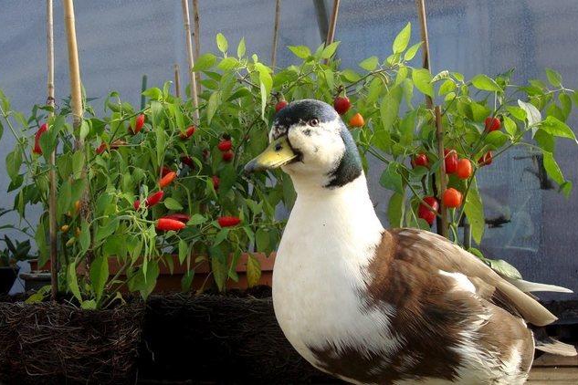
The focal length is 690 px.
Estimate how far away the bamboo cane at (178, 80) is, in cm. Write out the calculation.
Edge pixels: (176, 64), (178, 96)
Physical size ≈ 10.5 cm
Size in the image = √((178 − 176)² + (96 − 64)²) = 32 px
Depth = focal length × physical size ÷ size in the image = 690 × 10.5 ÷ 32 = 226.4 cm
